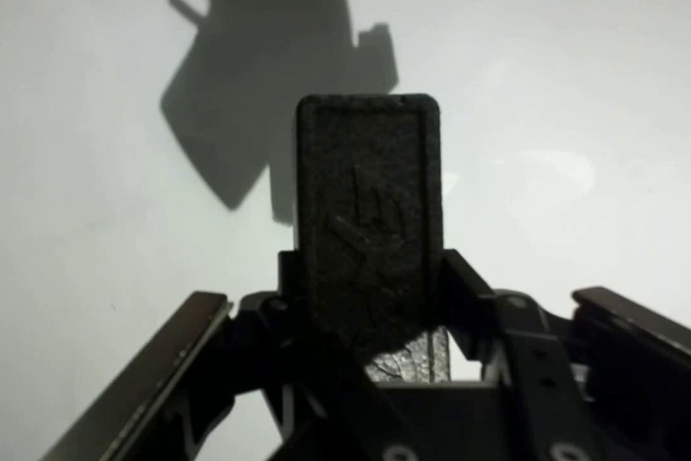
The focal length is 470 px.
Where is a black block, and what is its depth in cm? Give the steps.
Pixel: (370, 192)
Endpoints: (367, 95), (371, 360)
Size in pixels = √((371 - 367)² + (360 - 95)²) = 265 px
Real size ≈ 9.2 cm
Depth = focal length × real size / size in pixels = 470 × 9.2 / 265 = 16.3 cm
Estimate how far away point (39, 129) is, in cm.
28.8
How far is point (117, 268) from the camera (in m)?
0.294
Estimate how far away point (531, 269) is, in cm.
28.8
